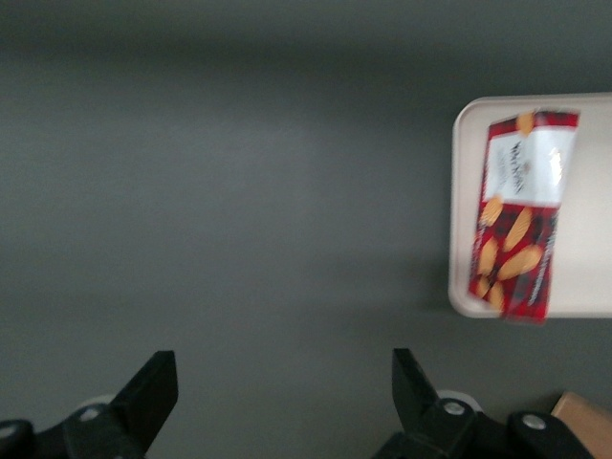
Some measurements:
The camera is 47.7 centimeters above the tabletop.
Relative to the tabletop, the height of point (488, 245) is 3.6 centimeters.
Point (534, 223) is 9.7 centimeters above the tabletop.
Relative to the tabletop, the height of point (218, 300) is 0.0 centimeters.
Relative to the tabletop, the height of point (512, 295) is 9.5 centimeters.
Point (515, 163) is 6.2 centimeters above the tabletop.
